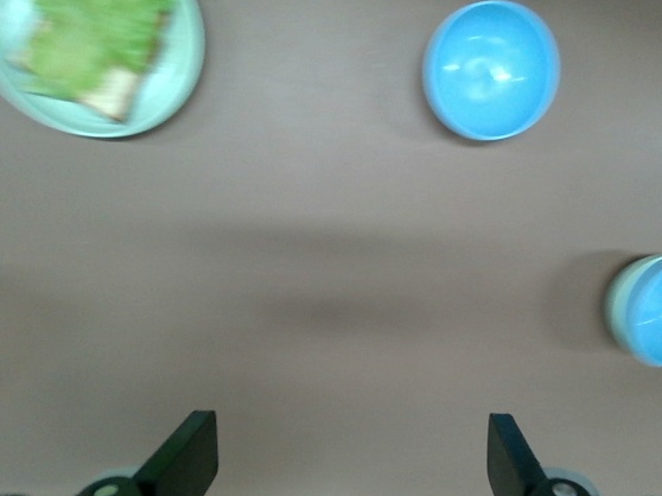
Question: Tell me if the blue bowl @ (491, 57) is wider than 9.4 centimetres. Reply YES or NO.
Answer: YES

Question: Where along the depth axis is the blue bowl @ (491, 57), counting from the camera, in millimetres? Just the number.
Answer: 503

